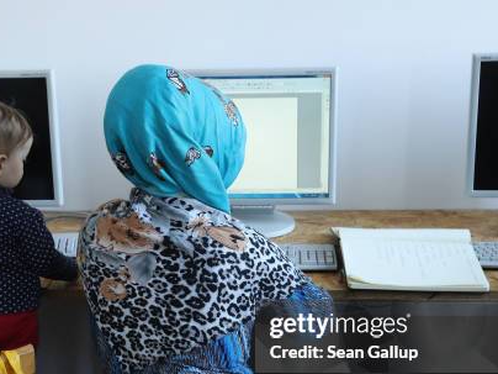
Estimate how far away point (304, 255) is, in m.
1.740
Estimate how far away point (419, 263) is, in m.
1.670
